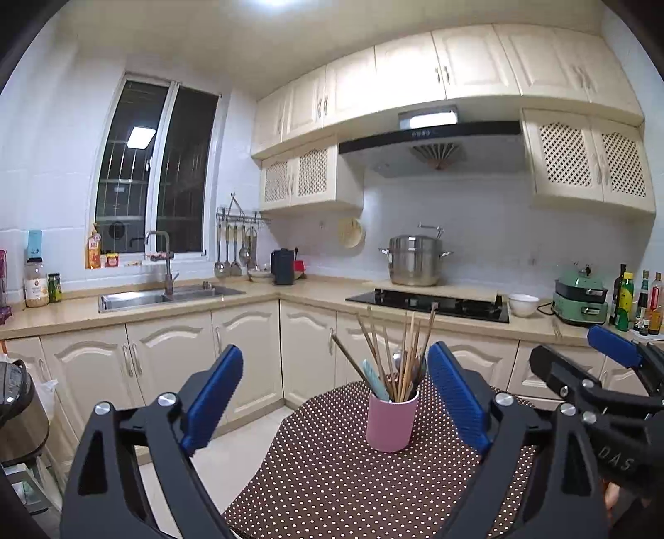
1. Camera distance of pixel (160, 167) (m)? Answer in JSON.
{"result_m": 1.31}
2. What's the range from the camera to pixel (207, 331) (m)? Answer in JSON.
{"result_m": 1.08}
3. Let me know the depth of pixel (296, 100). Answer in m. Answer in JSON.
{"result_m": 1.46}
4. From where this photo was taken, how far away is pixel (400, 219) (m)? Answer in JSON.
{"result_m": 1.56}
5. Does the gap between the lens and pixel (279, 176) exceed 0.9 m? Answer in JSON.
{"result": true}
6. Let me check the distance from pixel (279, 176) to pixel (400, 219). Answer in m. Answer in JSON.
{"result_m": 0.94}
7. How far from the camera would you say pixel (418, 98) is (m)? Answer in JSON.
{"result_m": 0.97}
